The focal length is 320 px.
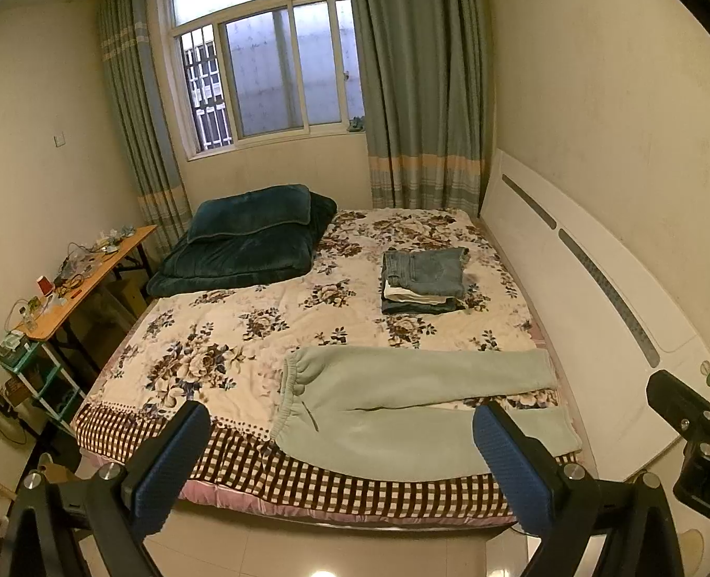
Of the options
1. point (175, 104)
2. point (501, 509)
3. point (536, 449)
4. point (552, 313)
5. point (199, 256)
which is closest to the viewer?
point (536, 449)

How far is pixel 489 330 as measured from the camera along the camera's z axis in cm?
109.9

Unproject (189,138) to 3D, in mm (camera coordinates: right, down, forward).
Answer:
(-1294, -1219, 2104)

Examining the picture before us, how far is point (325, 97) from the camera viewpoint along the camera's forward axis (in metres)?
1.993

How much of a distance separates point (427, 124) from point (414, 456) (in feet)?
6.351

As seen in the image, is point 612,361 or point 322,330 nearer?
point 612,361

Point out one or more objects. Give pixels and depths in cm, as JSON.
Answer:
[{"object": "cluttered desk", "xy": [81, 284], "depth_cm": 126.9}, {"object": "bed", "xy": [243, 329], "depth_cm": 122.1}]

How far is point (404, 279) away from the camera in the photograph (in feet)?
3.955

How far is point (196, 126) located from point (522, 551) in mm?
3110

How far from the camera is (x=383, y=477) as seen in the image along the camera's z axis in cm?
70.4

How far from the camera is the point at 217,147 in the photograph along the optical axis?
2.238m

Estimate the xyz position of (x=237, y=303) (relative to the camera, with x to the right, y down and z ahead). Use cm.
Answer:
(-52.1, 6.3, 135.9)

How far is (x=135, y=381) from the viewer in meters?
1.009

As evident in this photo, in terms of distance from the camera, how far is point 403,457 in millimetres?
753

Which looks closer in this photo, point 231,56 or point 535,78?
point 535,78

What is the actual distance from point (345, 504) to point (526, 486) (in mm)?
745

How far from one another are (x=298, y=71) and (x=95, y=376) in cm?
236.2

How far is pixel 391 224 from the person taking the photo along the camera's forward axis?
1875 millimetres
